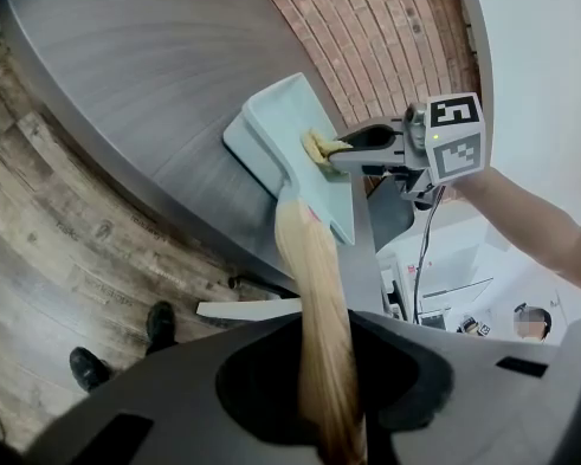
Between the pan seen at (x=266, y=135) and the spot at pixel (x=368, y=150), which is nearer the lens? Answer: pan seen at (x=266, y=135)
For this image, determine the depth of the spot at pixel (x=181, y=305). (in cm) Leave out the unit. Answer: 70.7
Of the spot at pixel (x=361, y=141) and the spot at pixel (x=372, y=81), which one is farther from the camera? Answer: spot at pixel (x=372, y=81)
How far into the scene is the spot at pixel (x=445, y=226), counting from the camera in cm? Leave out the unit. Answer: 90.5
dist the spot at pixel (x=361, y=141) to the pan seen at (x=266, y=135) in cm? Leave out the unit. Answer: 18.7
